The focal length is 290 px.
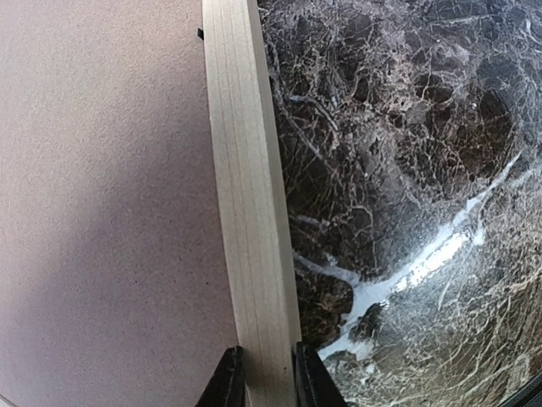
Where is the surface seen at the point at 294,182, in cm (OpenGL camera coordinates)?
(1.3, 0.9, -12.4)

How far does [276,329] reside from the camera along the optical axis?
0.281 feet

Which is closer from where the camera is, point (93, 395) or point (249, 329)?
point (249, 329)

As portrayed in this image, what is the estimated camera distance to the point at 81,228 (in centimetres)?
11.9

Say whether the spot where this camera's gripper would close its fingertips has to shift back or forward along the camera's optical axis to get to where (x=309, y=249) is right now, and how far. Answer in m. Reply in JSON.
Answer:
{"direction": "forward", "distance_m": 0.030}

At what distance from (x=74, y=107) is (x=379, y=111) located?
14.8 centimetres

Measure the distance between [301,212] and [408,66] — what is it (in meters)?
0.084

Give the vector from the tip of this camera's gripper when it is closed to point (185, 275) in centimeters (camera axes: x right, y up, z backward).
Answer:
(-3.3, 2.6, -1.8)

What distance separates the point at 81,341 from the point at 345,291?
137mm

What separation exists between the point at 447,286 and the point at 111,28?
20.8 centimetres

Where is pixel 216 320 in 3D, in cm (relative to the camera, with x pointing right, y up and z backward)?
(-1.9, -4.5, -10.7)

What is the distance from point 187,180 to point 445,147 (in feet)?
0.361

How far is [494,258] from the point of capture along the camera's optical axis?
10.3cm

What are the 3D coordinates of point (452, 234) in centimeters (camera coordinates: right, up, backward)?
(8.3, -1.3, -10.9)

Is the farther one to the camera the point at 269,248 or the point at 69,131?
the point at 69,131

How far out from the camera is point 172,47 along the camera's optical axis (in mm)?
113

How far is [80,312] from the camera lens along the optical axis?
0.121 m

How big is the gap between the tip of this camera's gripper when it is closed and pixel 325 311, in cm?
3.8

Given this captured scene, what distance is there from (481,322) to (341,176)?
100 millimetres

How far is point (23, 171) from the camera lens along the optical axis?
130 mm

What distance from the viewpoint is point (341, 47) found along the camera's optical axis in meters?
0.118

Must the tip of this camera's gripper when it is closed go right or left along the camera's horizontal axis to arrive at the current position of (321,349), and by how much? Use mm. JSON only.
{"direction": "right", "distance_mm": 24}

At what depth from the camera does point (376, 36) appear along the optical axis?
11.4 cm

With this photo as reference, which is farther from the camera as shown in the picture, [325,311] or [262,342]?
[325,311]

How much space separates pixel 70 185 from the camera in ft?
0.395
